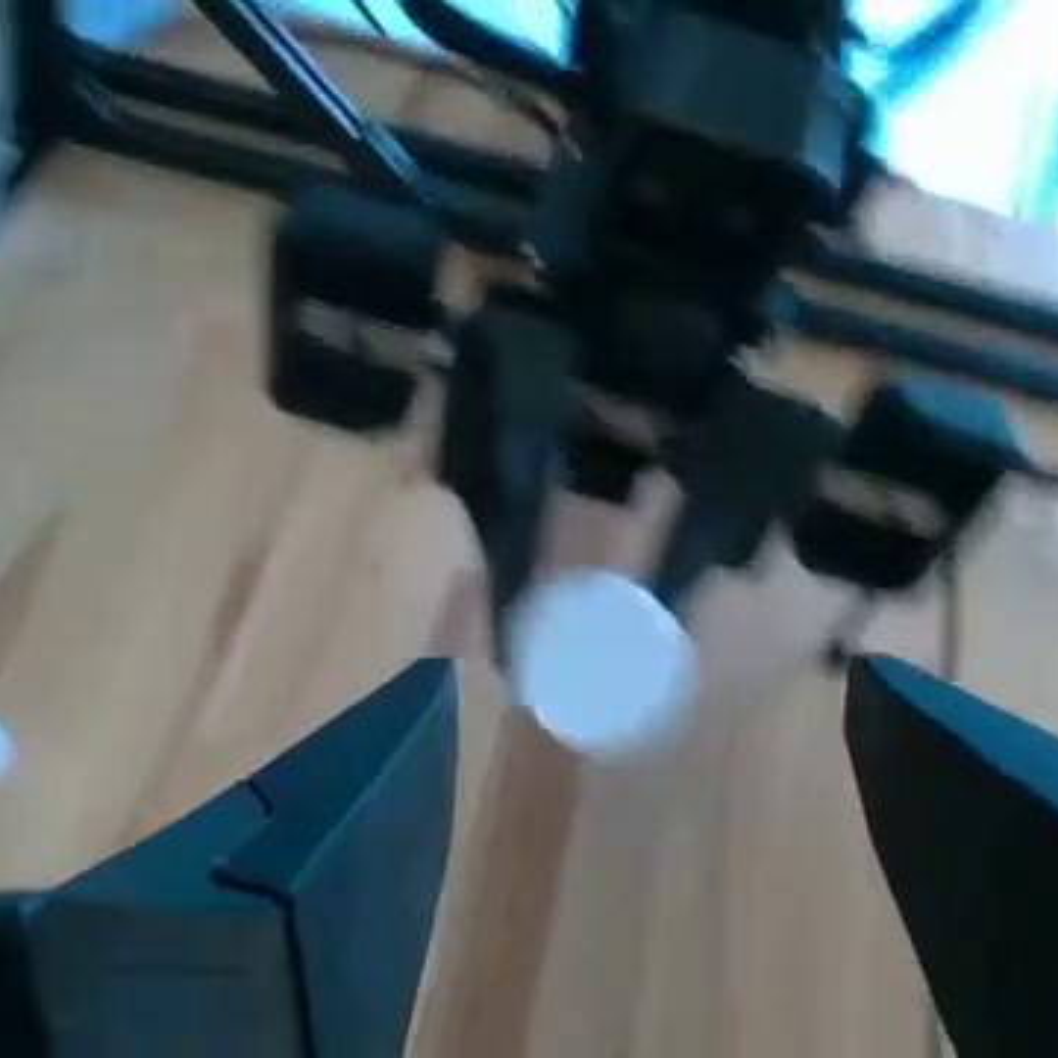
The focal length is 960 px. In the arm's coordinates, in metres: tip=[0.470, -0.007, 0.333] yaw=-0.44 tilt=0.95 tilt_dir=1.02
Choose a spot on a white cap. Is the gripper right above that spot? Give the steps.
White cap: pixel (601, 674)
Where the gripper would land: (472, 1016)
Offset right in the image ≈ 0.003 m
Offset up in the image ≈ 0.029 m
Image right, in the arm's axes = (cos(yaw), sin(yaw)) = (cos(-0.44), sin(-0.44)) = (0.905, -0.426)
Image up, in the arm's axes = (-sin(yaw), cos(yaw)) = (0.426, 0.905)
Move = offset right × image right + offset up × image up = 0.003 × (0.905, -0.426) + 0.029 × (0.426, 0.905) = (0.015, 0.025) m
New position = tip + move = (0.470, -0.007) + (0.015, 0.025) = (0.485, 0.018) m
Distance to move = √(0.015² + 0.025²) = 0.029 m
Lined up (within 0.02 m)? 0.029 ≥ 0.02, so no
